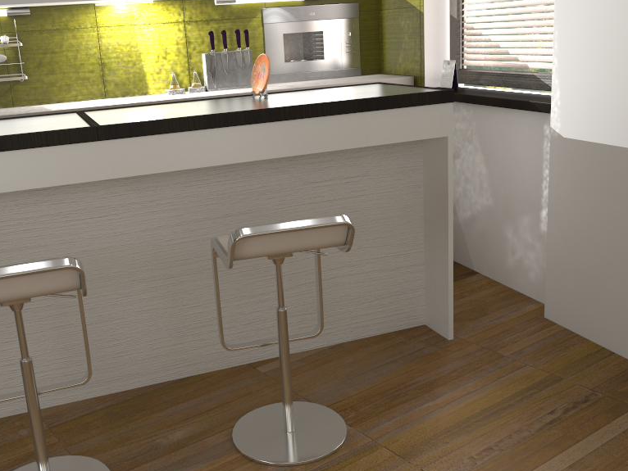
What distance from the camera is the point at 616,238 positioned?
306 cm

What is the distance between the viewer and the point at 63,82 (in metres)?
4.14

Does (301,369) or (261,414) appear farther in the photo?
(301,369)

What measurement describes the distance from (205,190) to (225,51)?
164 cm

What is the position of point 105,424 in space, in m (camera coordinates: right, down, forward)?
(-0.80, 0.73, 2.77)

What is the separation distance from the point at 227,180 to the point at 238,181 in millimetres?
50

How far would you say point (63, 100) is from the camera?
13.7ft

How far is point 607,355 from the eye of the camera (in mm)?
3153

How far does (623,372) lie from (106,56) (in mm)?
3173

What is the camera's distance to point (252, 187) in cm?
304

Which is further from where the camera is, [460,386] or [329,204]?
[329,204]

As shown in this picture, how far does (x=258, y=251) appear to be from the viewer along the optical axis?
226 cm

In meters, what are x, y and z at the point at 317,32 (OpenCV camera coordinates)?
(0.02, -1.31, 4.66)

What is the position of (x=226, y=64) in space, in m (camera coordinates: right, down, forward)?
(-0.53, -1.03, 4.34)

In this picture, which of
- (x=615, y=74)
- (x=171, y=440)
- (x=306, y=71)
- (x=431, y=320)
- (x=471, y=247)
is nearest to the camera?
(x=171, y=440)

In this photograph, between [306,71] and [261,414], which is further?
[306,71]

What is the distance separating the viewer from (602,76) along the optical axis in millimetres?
2988

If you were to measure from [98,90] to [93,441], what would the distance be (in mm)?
2301

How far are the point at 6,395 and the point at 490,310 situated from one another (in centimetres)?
231

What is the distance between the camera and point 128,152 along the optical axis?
2.60 meters

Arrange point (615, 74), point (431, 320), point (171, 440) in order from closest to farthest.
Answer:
1. point (171, 440)
2. point (615, 74)
3. point (431, 320)

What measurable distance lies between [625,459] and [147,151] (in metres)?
1.93

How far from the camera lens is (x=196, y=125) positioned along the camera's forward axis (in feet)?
8.75
